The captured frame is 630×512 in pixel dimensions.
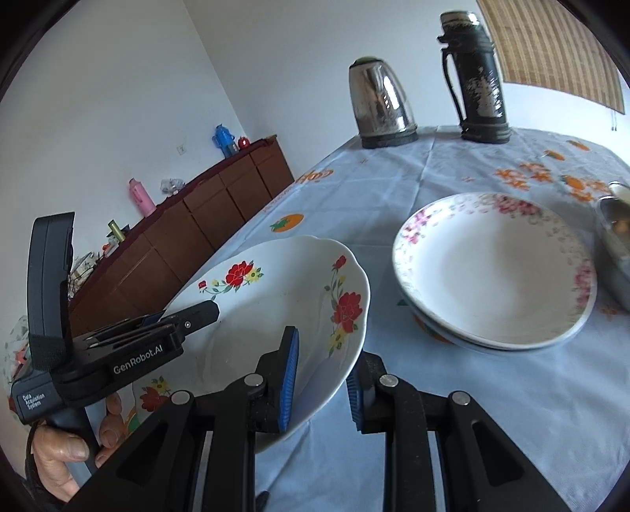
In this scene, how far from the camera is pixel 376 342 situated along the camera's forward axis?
0.17 m

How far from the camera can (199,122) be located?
1.93 metres

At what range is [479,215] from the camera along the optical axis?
0.20m

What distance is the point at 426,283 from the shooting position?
0.591ft

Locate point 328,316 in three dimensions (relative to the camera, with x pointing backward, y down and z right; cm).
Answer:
(-13.7, 2.6, 0.7)

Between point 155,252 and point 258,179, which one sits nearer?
point 155,252

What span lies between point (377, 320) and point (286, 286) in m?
0.08

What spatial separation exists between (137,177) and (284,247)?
2242 millimetres

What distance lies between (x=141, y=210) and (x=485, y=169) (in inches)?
86.14

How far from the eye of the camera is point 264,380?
0.253 ft

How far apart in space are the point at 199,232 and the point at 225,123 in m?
1.37

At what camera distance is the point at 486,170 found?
0.30m

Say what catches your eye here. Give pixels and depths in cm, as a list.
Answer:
- pink-flowered plate (492, 272): 16.7 cm

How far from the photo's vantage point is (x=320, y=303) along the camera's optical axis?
0.15 m

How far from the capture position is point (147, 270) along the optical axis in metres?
1.46

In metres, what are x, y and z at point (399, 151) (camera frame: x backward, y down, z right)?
(-0.478, -0.272, 0.186)

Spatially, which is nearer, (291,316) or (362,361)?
(362,361)

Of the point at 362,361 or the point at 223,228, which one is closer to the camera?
the point at 362,361
